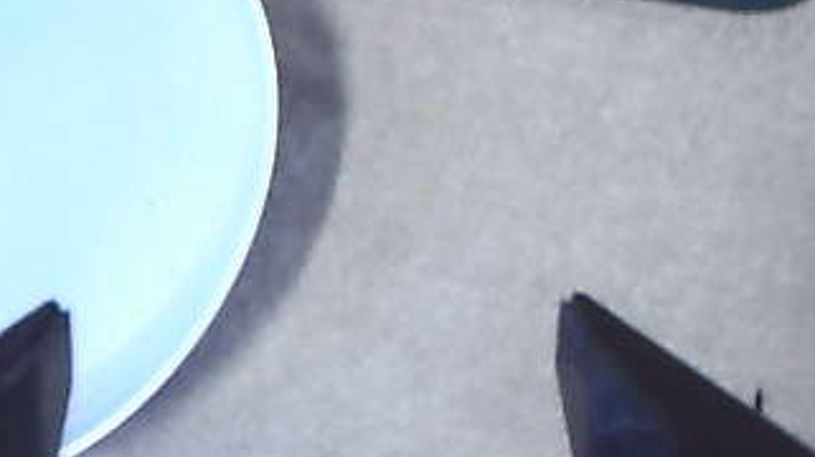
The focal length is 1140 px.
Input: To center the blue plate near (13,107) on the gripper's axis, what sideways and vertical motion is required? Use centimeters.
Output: 9.9 cm left, 8.0 cm down
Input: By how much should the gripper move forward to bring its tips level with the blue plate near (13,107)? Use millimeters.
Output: 244 mm
